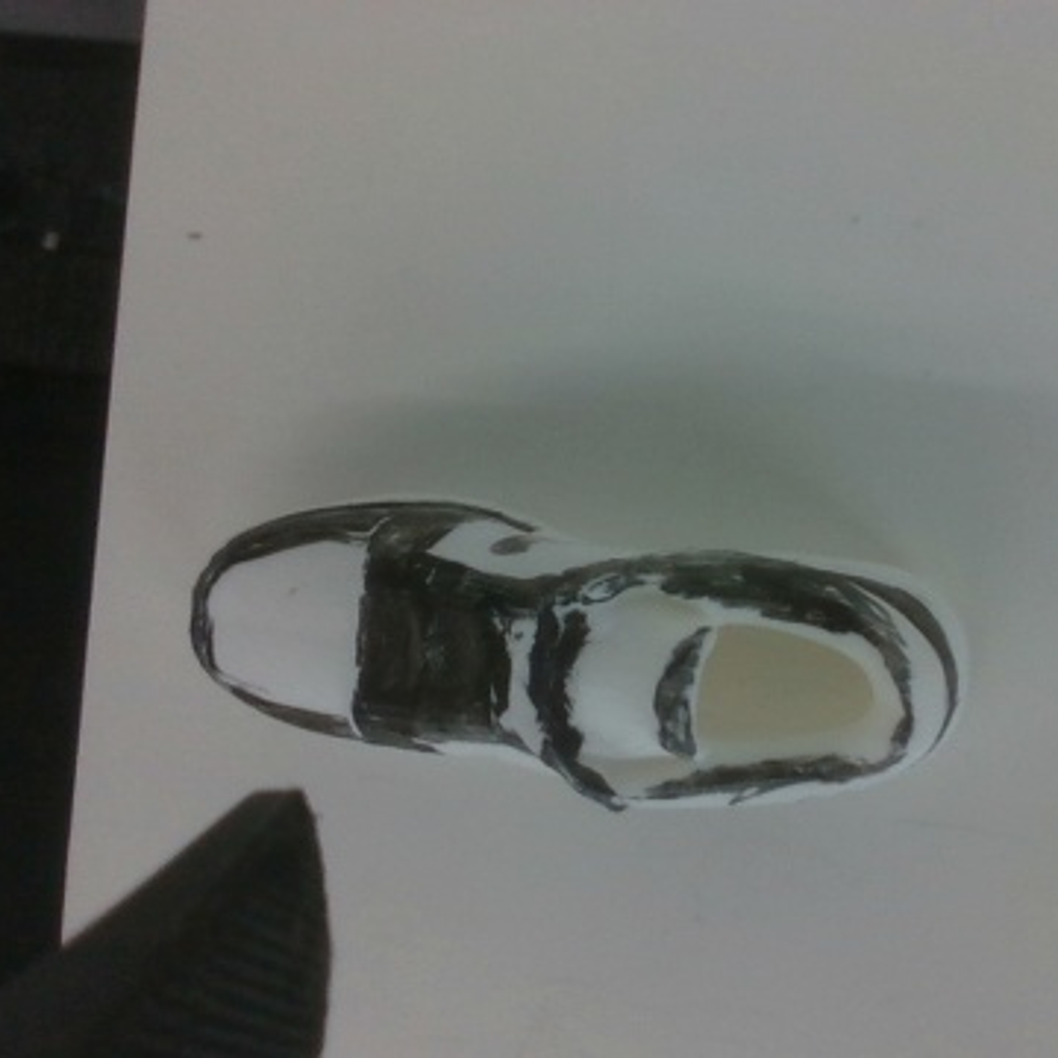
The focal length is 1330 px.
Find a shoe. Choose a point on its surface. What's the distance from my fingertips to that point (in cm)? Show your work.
Where the fingertips would meet: pixel (721, 877), depth ≈ 11.9 cm
Shoe: pixel (706, 677), depth ≈ 24.3 cm
Forward = object depth - fingertip depth = 24.3 - 11.9 = 12.4 cm
Right of the fingertips ≈ 0.1 cm
Down from the fingertips ≈ -0.4 cm
Straight-line distance = √(forward² + right² + down²) = √(12.4² + 0.1² + (-0.4)²) = 12.4 cm
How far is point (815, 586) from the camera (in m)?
0.259
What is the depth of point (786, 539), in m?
0.310
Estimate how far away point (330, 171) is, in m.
0.324
